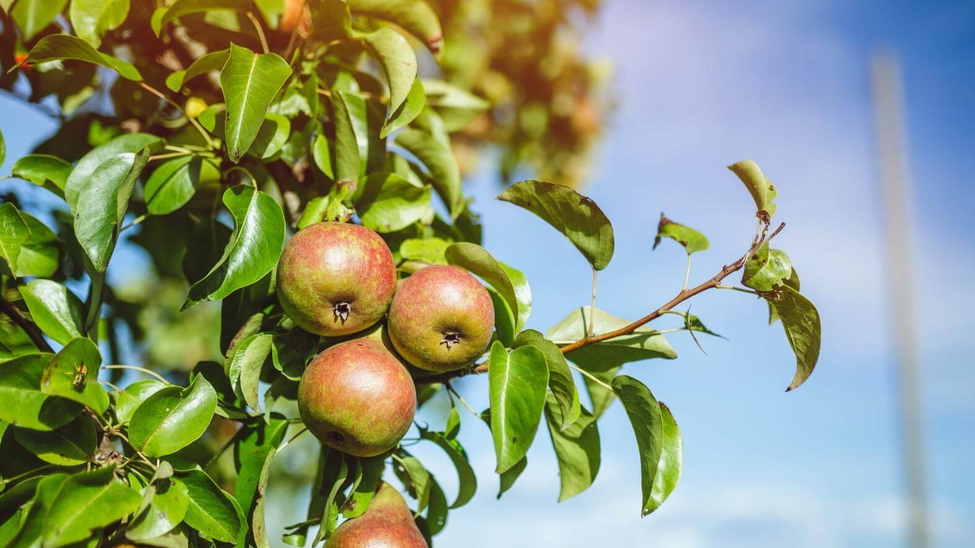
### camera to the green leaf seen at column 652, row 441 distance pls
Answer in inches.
24.0 inches

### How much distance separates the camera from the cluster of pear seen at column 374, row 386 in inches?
23.1 inches

